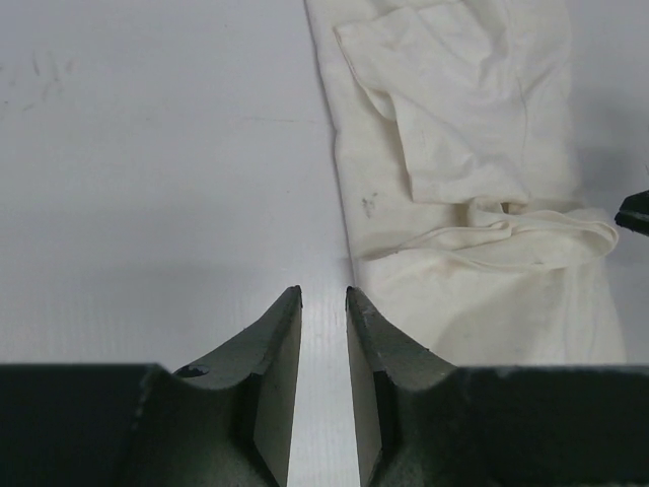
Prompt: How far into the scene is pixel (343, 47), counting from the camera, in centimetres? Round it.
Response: 31

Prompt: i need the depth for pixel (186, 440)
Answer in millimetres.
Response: 44

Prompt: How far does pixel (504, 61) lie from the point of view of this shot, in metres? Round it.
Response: 0.36

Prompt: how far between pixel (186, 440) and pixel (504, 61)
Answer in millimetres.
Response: 415

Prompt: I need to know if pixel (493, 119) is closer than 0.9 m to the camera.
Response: yes

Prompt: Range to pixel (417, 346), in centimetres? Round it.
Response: 9

